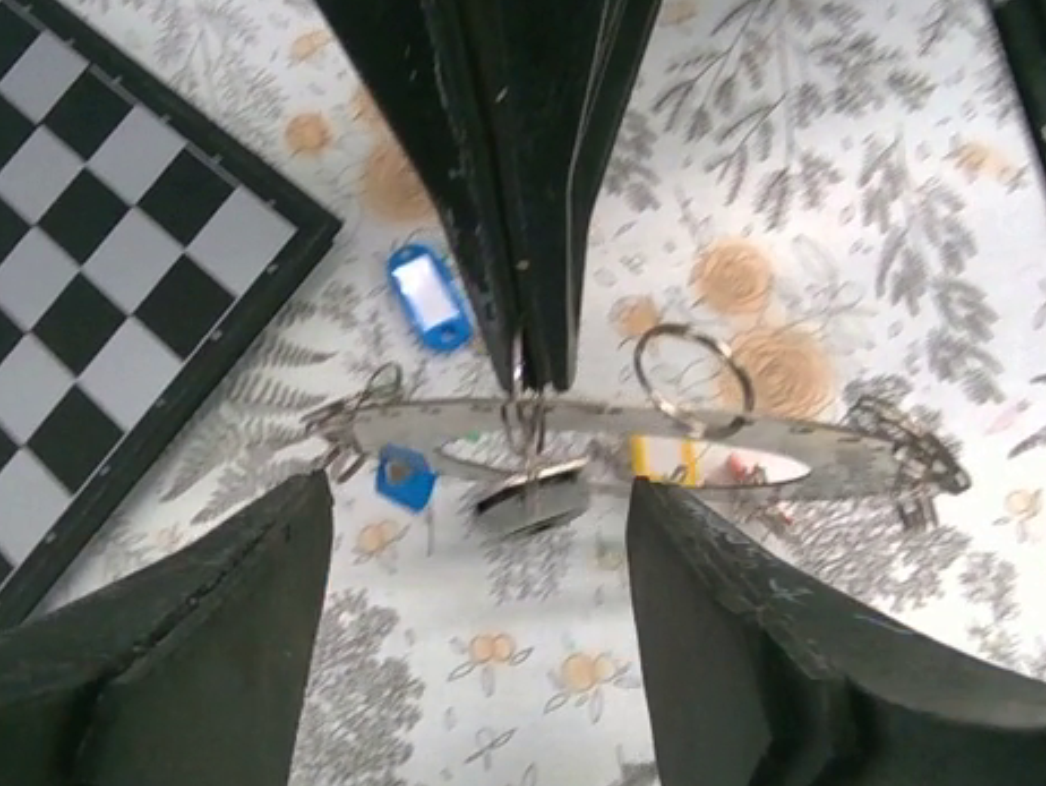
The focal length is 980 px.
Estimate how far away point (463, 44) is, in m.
0.125
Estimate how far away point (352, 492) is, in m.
0.389
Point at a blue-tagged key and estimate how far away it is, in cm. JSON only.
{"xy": [419, 275], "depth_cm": 39.4}
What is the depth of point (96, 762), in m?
0.062
